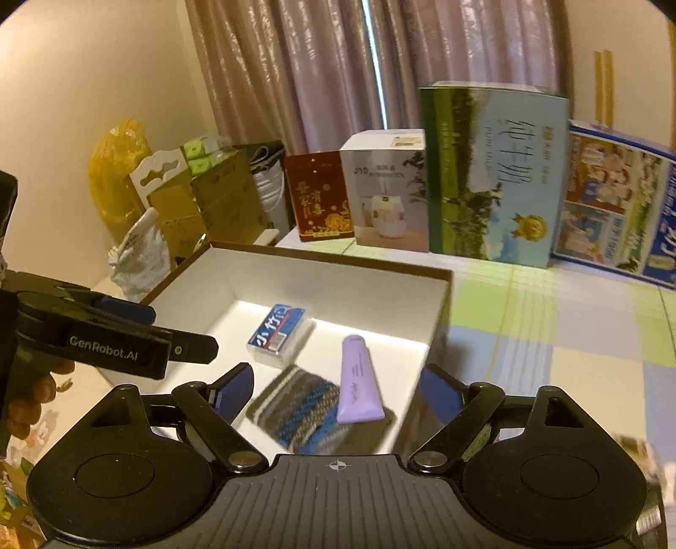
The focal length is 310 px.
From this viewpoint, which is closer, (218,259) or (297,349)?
(297,349)

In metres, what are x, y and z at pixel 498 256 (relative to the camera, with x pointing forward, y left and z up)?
(0.460, -0.260, 0.059)

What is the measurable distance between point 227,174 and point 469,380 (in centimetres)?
117.4

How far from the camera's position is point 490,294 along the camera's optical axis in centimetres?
42.0

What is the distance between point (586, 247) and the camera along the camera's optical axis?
0.400 metres

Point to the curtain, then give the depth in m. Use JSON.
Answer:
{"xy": [330, 63], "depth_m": 1.172}

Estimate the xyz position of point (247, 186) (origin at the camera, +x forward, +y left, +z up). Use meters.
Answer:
(1.301, 0.396, 0.470)

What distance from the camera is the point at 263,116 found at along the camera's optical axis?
4.950 ft

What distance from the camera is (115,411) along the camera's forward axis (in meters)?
0.066

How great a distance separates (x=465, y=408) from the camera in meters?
0.077

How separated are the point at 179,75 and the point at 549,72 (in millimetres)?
1875

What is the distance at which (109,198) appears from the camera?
114.1 cm

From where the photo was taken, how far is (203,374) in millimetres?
398

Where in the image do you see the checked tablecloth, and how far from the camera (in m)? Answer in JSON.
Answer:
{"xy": [549, 338], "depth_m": 0.339}

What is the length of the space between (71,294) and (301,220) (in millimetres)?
463

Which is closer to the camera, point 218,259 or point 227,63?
point 218,259

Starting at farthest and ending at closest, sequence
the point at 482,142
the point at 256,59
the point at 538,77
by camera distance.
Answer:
the point at 256,59 > the point at 538,77 > the point at 482,142

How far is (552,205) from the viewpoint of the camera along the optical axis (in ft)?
1.198

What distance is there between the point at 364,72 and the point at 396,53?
17.1 cm
